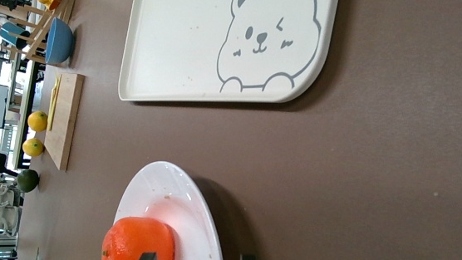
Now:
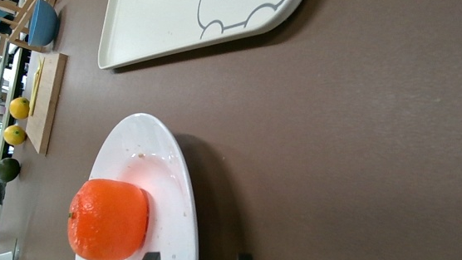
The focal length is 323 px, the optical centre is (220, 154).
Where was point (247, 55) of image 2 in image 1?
[265, 116]
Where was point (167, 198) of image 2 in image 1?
[192, 237]
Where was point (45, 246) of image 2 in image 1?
out of view
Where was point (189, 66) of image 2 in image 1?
[209, 115]
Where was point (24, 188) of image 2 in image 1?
[44, 200]
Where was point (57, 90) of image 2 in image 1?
[76, 109]
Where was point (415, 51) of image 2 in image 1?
[416, 146]
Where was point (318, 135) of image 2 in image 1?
[331, 204]
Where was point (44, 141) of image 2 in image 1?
[64, 158]
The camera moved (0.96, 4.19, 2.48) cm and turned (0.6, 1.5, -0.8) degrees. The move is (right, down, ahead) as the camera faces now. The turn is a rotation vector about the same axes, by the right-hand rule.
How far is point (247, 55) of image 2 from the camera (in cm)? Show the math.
Match in image 1: (265, 116)
Lens distortion: small
Without the rotation = (265, 116) rotated by (-0.6, -1.5, 0.8) degrees = (257, 120)
Shift in y = 120 - 55 = 65 px
Pixels from centre = 120 - 154 = -34 px
Depth = (focal length * move down - pixels from centre * move ahead) / shift = (323 * 4.19 - (-34) * 2.48) / 65 = (1353.37 - (-84.32)) / 65 = 1437.69 / 65 = 22.1 cm
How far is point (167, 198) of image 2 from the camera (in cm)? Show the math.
Match in image 1: (192, 237)
Lens distortion: small
Without the rotation = (192, 237) rotated by (-0.6, -1.5, 0.8) degrees = (182, 240)
Shift in y = 240 - 198 = 42 px
Pixels from centre = 240 - 154 = 86 px
Depth = (focal length * move down - pixels from centre * move ahead) / shift = (323 * 4.19 - 86 * 2.48) / 42 = (1353.37 - 213.28) / 42 = 1140.09 / 42 = 27.1 cm
